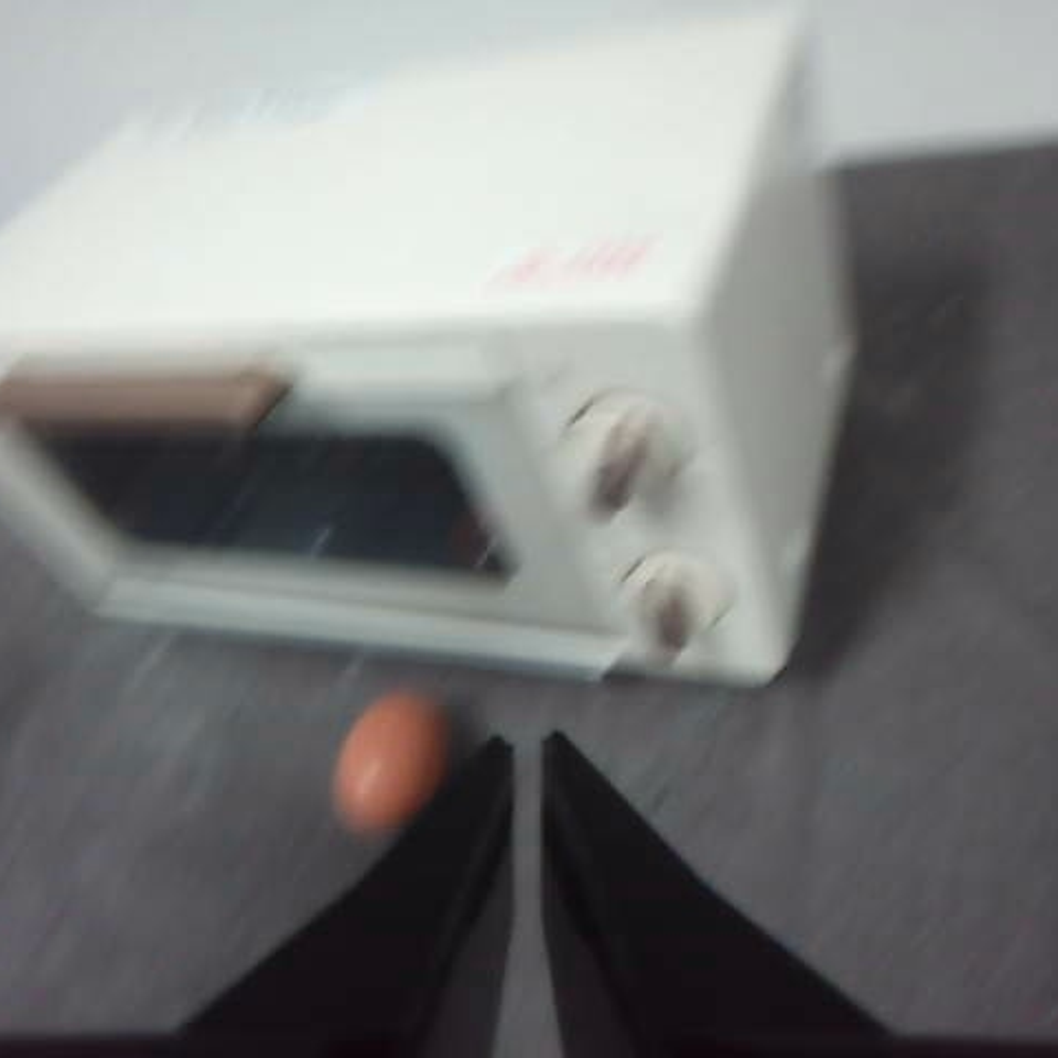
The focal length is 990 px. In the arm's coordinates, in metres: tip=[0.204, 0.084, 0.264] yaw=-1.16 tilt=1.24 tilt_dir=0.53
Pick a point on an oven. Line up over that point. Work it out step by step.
Oven: pixel (393, 364)
Where the gripper would land: below the image
Error right in the image ≈ -0.062 m
Error up in the image ≈ 0.199 m
Image right, in the arm's axes = (cos(yaw), sin(yaw)) = (cos(-1.16), sin(-1.16)) = (0.399, -0.917)
Image up, in the arm's axes = (-sin(yaw), cos(yaw)) = (0.917, 0.399)
Move = error right × image right + error up × image up = -0.062 × (0.399, -0.917) + 0.199 × (0.917, 0.399) = (0.158, 0.136) m
Goal = tip + move = (0.204, 0.084) + (0.158, 0.136) = (0.362, 0.220) m
Length of the move = √(0.158² + 0.136²) = 0.208 m
Lined up before the move (within 0.02 m)? 0.208 ≥ 0.02, so no
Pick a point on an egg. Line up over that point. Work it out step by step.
Egg: pixel (389, 763)
Where the gripper would land: below the image
Error right in the image ≈ -0.123 m
Error up in the image ≈ 0.161 m
Image right, in the arm's axes = (cos(yaw), sin(yaw)) = (cos(-1.16), sin(-1.16)) = (0.399, -0.917)
Image up, in the arm's axes = (-sin(yaw), cos(yaw)) = (0.917, 0.399)
Move = error right × image right + error up × image up = -0.123 × (0.399, -0.917) + 0.161 × (0.917, 0.399) = (0.099, 0.177) m
Goal = tip + move = (0.204, 0.084) + (0.099, 0.177) = (0.303, 0.261) m
Length of the move = √(0.099² + 0.177²) = 0.203 m
Lined up before the move (within 0.02 m)? 0.203 ≥ 0.02, so no
